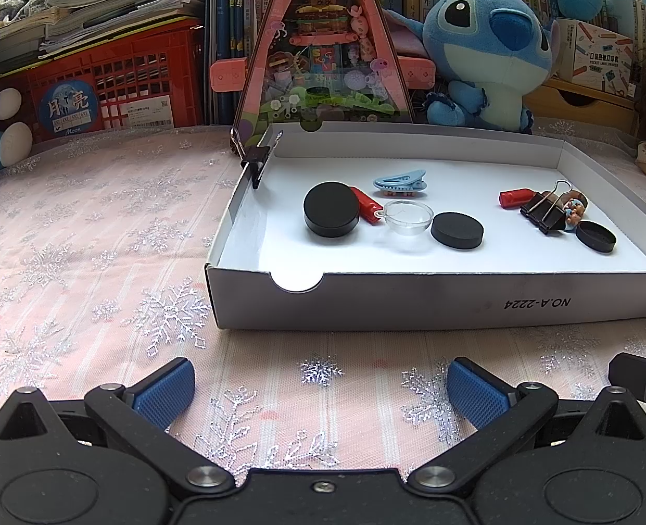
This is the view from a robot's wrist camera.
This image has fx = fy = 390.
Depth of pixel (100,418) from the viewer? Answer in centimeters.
7 cm
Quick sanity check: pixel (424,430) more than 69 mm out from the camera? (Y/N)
Y
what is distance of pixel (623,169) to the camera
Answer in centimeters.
38 cm
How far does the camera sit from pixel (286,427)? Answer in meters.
0.13 m
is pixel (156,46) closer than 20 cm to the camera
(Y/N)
N
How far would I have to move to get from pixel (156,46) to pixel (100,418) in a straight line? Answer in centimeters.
43 cm
